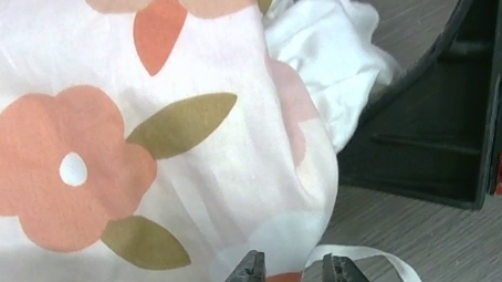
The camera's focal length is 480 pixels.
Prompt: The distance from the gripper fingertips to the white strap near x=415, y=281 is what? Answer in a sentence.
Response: Distance is 18.0cm.

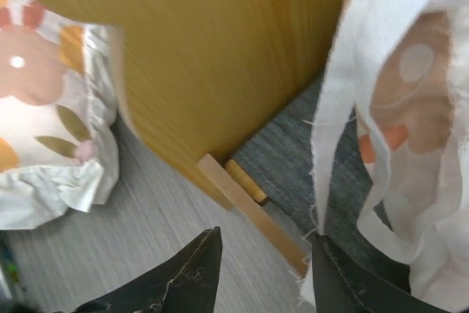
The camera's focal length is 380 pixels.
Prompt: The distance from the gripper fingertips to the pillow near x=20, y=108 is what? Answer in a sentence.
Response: Distance is 24.1cm.

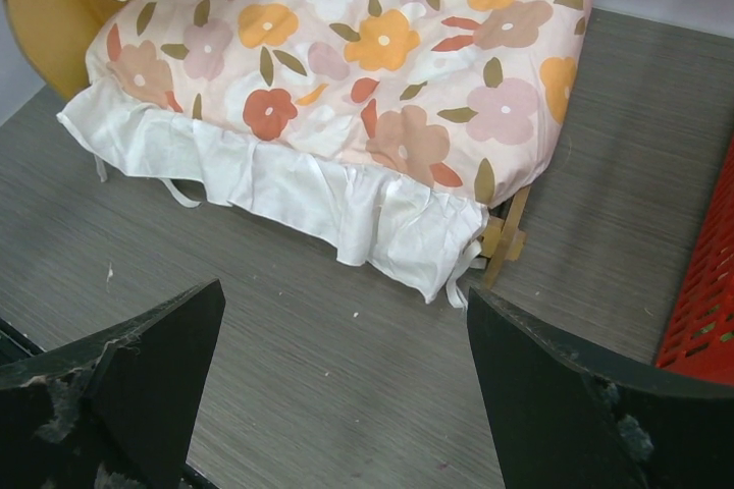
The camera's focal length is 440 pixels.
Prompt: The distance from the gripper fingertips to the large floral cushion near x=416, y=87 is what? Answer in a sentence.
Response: Distance is 27.5cm.

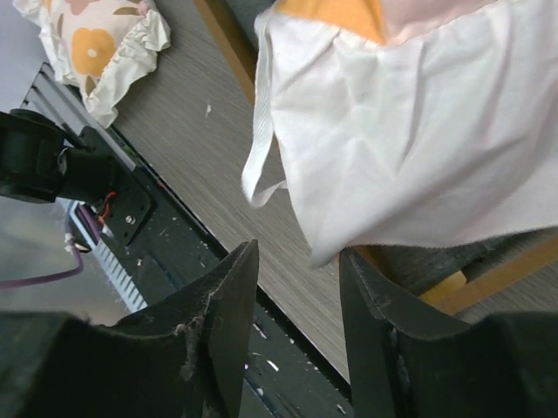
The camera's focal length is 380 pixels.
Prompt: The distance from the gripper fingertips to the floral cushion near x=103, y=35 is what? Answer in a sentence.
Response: Distance is 44.8cm.

